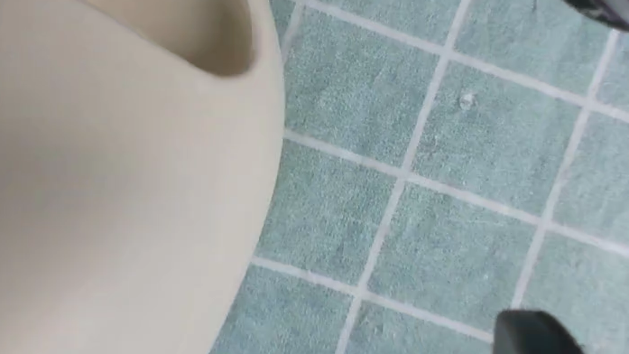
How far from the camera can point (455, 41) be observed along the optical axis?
25.5cm

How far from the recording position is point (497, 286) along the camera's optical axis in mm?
261

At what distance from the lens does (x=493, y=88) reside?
25.7cm

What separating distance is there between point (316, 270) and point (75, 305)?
0.098 m

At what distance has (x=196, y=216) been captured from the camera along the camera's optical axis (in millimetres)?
200

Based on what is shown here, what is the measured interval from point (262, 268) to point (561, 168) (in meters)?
0.099

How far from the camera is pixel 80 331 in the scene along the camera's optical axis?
173 mm

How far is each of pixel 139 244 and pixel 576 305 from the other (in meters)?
0.148

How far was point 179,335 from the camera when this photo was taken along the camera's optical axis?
0.677ft

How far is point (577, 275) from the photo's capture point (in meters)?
0.264

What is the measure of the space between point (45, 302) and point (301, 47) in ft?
0.380

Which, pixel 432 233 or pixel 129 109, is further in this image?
pixel 432 233

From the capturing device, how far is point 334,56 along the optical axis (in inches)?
9.83

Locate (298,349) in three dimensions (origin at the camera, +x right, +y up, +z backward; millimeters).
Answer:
(-5, -54, -256)

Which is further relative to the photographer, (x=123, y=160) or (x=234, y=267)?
(x=234, y=267)

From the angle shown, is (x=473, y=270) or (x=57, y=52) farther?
(x=473, y=270)

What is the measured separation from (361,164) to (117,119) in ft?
0.297

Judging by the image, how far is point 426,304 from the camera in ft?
0.849

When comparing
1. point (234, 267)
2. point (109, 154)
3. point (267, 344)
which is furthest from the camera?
point (267, 344)

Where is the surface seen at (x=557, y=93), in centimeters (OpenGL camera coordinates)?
(7.5, 2.6, -25.9)

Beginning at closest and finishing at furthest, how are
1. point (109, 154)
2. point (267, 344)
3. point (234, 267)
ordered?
point (109, 154)
point (234, 267)
point (267, 344)

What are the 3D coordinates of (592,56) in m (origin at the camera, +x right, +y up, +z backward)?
(0.086, 0.037, -0.260)

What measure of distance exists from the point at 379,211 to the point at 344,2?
65mm
